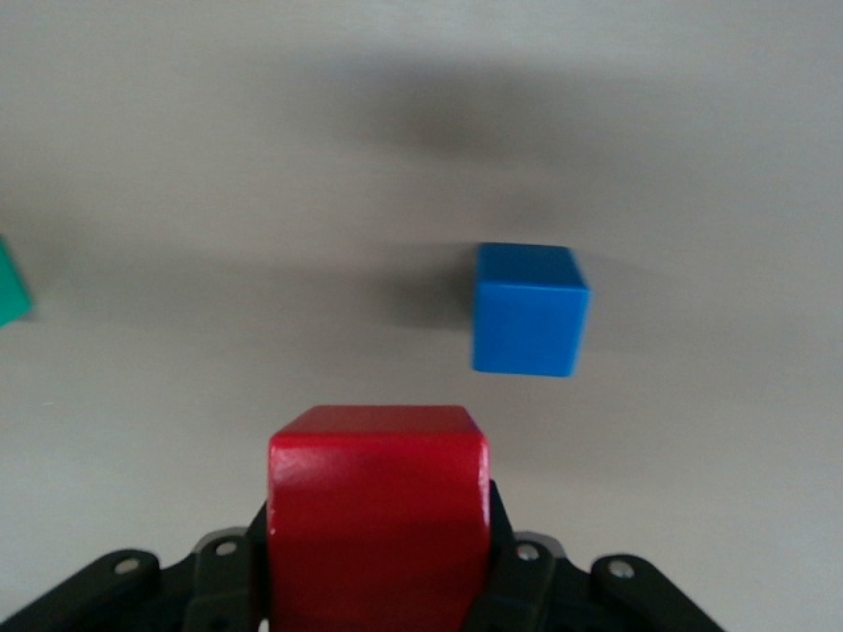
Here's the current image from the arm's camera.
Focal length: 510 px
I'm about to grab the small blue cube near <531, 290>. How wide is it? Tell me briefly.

The real width of the small blue cube near <531, 290> is roughly 5 cm.

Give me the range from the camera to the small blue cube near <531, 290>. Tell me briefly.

In camera coordinates, the small blue cube near <531, 290> has a depth of 23 cm.

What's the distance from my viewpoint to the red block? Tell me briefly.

The depth of the red block is 12 cm.

